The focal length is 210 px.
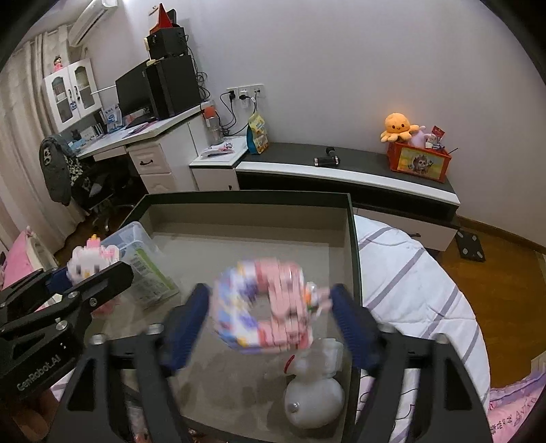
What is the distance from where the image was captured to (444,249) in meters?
0.871

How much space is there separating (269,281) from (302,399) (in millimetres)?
78

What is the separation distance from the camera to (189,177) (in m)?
1.152

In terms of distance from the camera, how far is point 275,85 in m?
0.980

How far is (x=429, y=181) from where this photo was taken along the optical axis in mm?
810

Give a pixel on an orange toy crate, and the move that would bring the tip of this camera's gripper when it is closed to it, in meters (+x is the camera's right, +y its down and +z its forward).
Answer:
[418,159], offset (0.728, -0.397, 0.662)

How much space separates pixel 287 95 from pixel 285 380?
4.111 ft

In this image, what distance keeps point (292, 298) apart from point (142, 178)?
131.3cm

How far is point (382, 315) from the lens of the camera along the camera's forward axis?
0.168 metres

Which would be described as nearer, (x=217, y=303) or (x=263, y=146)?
(x=217, y=303)

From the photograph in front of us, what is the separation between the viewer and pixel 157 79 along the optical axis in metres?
0.789

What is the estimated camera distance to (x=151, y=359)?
5.5 cm

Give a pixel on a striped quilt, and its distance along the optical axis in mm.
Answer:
[409,283], 183 mm

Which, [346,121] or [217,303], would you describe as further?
[346,121]

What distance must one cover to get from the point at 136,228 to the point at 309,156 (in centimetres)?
104.1

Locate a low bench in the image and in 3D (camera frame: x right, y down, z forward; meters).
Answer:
[341, 167], at (0.352, -0.322, 0.945)

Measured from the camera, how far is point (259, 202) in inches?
9.53

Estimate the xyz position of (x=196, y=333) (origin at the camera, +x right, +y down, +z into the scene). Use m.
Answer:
(-0.033, 0.045, 0.083)

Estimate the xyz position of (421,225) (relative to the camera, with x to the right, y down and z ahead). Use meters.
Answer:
(0.757, -0.041, 0.842)

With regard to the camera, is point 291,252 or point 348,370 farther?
point 291,252
